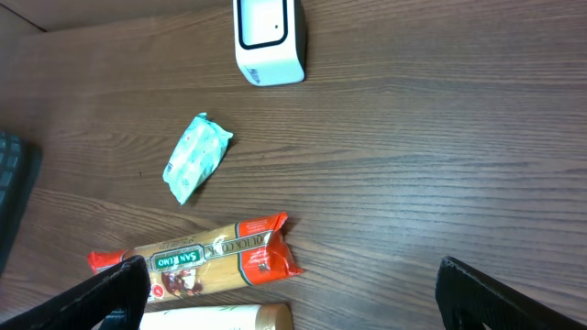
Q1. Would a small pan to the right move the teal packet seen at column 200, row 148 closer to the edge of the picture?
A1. yes

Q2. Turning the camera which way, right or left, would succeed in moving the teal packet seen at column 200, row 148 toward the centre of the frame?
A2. left

